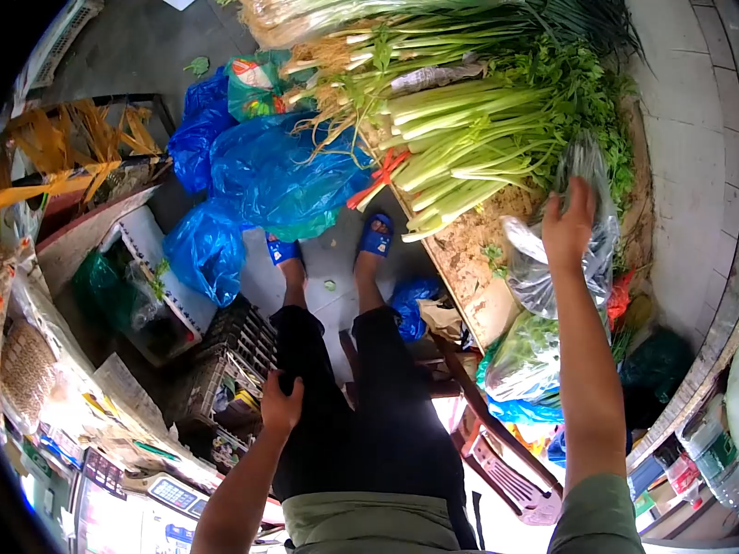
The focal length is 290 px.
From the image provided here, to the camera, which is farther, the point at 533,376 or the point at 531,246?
the point at 533,376

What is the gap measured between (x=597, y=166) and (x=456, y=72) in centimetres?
32.9

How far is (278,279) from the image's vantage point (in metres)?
1.098

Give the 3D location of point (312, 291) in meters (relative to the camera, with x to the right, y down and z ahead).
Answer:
(-0.235, 0.058, 1.160)

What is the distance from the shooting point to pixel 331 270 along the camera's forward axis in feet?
3.705

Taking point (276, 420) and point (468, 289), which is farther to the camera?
point (468, 289)

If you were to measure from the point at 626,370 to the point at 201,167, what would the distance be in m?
1.679

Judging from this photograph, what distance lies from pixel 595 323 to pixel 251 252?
1.086 metres

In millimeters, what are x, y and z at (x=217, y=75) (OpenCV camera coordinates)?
(-538, -668, 672)

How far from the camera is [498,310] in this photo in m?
0.649

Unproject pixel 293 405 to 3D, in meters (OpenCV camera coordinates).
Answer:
(-0.157, 0.254, 0.513)

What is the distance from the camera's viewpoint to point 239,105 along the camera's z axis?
604mm

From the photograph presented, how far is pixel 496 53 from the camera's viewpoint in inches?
13.38

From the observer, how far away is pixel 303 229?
0.814 metres

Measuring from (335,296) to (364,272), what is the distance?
9.11 inches

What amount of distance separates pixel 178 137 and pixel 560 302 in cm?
104.5

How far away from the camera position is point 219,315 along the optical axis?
1.054 meters

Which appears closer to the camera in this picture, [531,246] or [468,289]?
[531,246]

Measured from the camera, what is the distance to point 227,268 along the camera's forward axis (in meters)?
0.970

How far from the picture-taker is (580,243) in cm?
35.2

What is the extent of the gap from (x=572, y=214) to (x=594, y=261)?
5.21 inches
